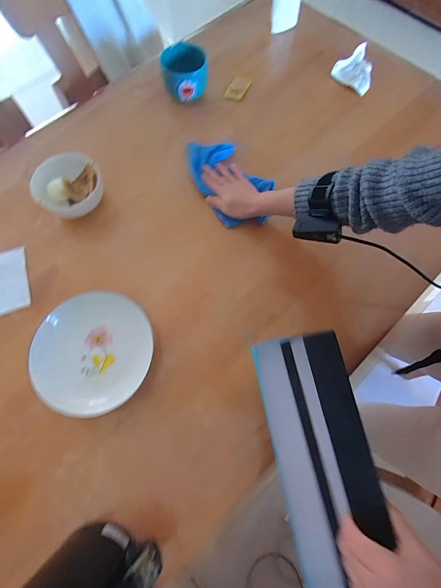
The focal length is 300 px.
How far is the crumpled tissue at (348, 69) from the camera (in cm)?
73.8
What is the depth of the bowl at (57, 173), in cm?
59.4
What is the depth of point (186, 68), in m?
0.651
